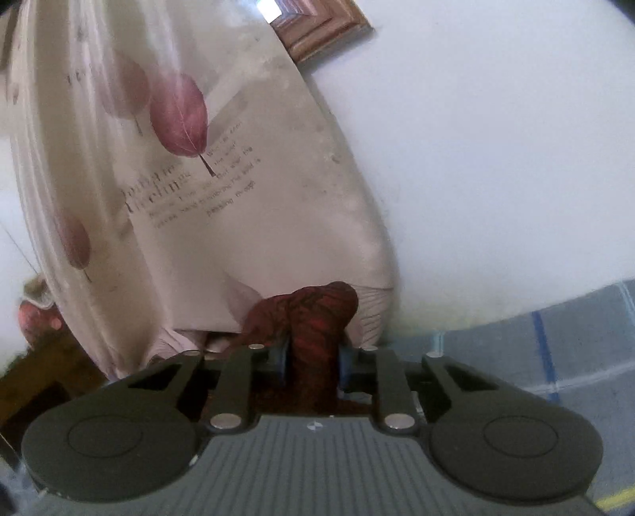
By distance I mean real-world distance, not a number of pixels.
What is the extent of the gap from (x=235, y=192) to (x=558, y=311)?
1.308 feet

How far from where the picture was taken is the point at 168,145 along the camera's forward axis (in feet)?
1.12

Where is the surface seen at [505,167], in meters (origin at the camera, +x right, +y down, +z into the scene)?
(0.180, -0.093, 0.228)

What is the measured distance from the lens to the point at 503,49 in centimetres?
17.5

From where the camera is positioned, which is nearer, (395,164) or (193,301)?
(395,164)

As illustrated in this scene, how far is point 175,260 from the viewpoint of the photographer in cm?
38.1

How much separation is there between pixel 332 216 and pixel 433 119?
0.15m

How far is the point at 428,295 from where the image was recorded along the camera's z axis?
0.32 meters

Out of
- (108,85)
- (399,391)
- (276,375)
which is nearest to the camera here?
(399,391)

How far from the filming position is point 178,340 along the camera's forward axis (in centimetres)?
55.3

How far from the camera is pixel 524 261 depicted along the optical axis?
0.25 meters

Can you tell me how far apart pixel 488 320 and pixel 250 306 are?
0.32 metres

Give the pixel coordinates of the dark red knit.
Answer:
(314, 318)

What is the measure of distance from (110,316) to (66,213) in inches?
9.95

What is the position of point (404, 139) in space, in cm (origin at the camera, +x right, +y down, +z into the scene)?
(8.7, -12.3, 26.4)

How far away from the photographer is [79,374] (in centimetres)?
96.0

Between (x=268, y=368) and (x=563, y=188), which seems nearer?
(x=268, y=368)

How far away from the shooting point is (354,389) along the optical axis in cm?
9.0
